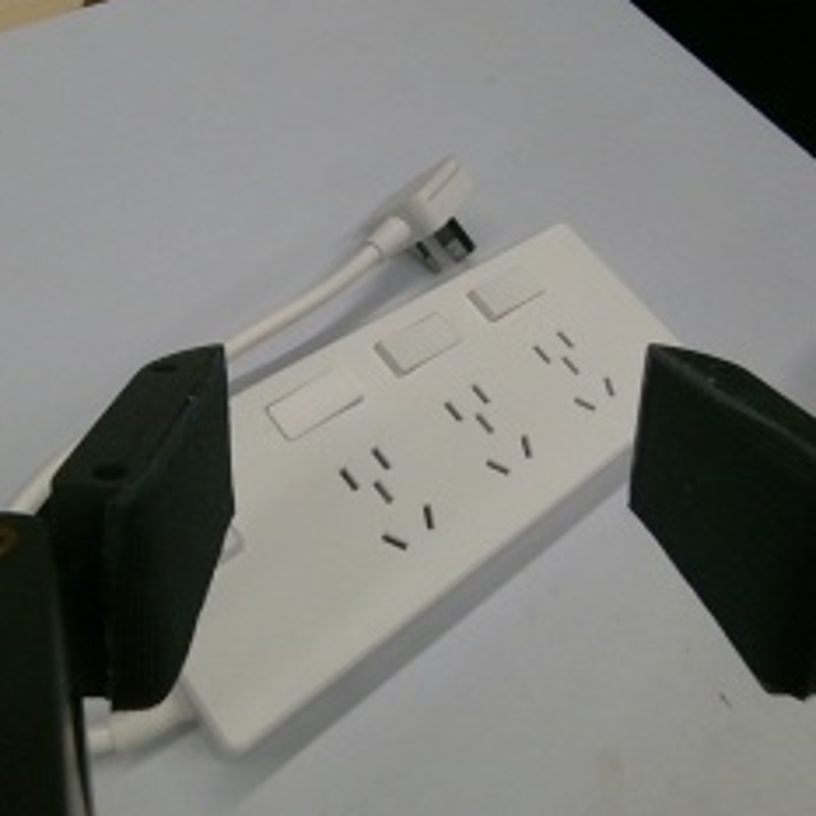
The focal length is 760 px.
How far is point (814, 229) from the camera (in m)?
0.388
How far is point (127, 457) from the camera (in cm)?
7.8
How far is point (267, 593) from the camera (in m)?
0.209
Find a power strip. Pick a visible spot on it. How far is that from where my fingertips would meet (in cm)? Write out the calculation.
Where the fingertips would meet: at (446, 446), depth ≈ 11.4 cm
Power strip: at (415, 439), depth ≈ 24.3 cm
Ahead = object depth − fingertip depth = 24.3 − 11.4 = 12.9 cm
Right of the fingertips ≈ 0.1 cm
Down from the fingertips ≈ 0.6 cm
Total distance = √(ahead² + right² + down²) = √(12.9² + 0.1² + 0.6²) = 12.9 cm
